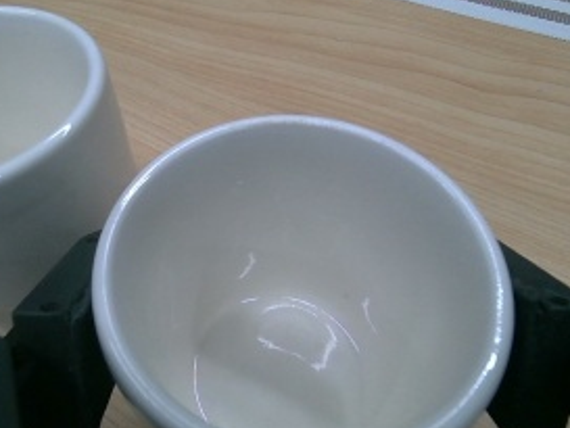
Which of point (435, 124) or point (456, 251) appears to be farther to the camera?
point (435, 124)

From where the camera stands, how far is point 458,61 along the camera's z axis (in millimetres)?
218

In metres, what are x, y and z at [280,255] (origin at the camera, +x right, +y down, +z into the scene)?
(-0.001, 0.010, 0.108)

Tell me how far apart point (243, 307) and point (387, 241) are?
0.133 feet

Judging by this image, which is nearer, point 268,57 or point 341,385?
point 341,385

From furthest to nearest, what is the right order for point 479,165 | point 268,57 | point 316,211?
point 268,57 > point 479,165 > point 316,211

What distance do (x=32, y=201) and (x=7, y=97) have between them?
5.1cm

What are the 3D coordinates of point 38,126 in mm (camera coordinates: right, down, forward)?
(-68, -24, 119)

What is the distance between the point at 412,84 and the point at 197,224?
14.9cm

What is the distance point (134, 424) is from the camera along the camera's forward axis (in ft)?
0.37

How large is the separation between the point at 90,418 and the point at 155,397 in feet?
0.06

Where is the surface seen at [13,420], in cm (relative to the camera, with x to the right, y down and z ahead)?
(-3.1, 2.3, 4.8)

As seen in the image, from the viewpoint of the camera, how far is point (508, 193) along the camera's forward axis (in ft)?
0.56

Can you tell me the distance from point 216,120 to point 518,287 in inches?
5.43

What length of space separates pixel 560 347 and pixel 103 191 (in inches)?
3.12

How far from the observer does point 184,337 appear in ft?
0.33

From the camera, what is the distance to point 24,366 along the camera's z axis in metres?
0.06

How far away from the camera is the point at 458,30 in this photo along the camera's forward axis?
0.768 ft

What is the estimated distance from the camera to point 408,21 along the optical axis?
0.779 ft

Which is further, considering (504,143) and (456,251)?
(504,143)

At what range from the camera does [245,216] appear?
0.10m

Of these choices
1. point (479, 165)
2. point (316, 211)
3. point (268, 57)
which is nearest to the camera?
point (316, 211)

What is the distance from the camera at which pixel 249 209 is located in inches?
3.82
